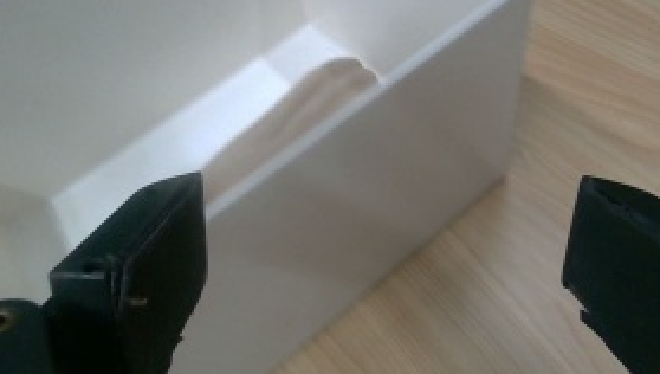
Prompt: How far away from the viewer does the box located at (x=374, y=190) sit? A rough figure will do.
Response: 22 cm

